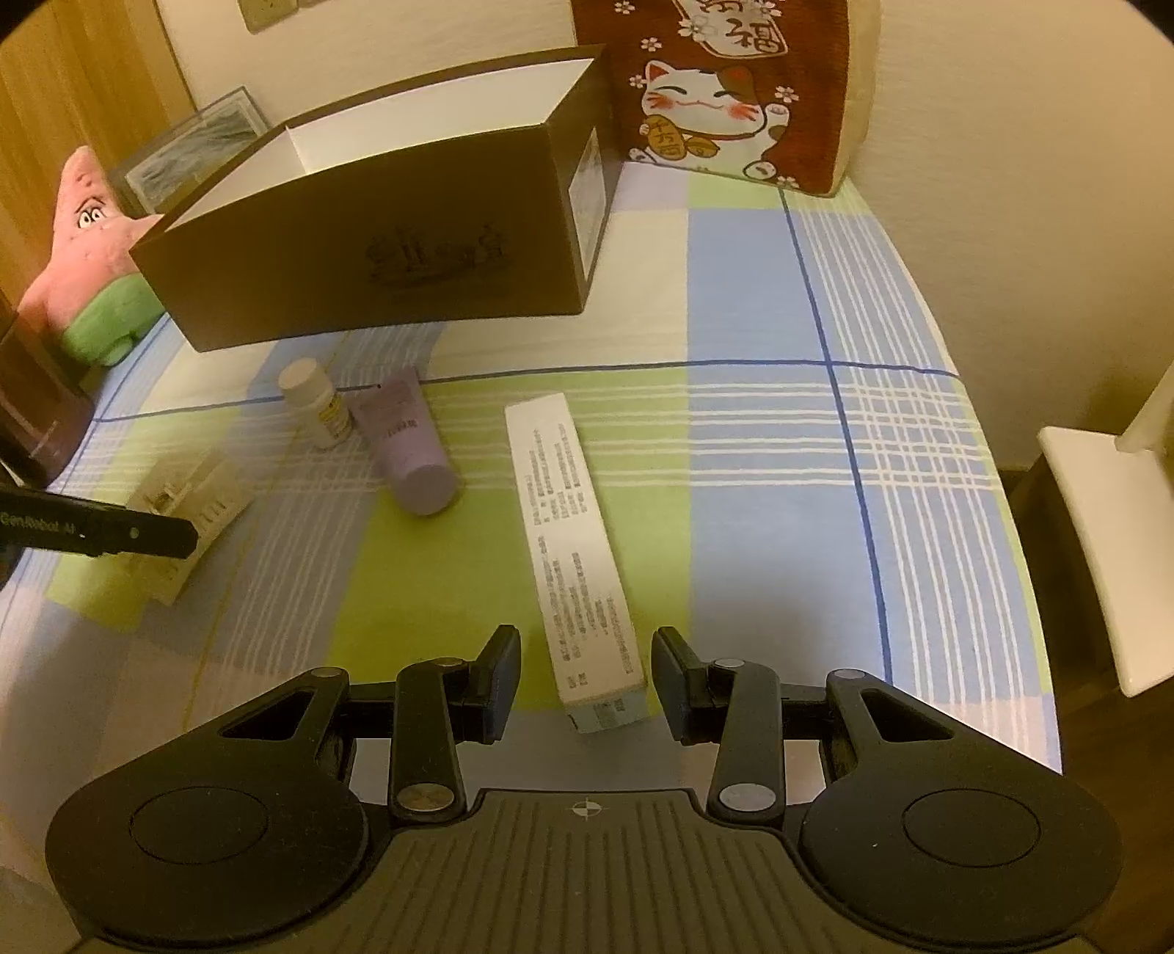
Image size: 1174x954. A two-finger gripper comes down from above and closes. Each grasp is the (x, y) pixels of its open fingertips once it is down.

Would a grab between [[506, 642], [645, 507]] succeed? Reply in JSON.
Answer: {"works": true}

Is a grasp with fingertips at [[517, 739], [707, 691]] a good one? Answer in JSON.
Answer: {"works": false, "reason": "off_balance"}

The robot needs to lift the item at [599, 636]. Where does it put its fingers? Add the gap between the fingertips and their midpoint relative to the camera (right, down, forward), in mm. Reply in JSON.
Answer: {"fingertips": [[516, 582], [639, 550]], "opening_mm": 48, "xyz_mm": [-3, 22, 206]}

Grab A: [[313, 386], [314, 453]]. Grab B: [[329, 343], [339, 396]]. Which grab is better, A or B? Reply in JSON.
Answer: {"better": "A", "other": "finger_hits_object"}

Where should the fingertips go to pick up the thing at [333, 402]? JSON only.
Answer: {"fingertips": [[352, 462], [453, 410]]}

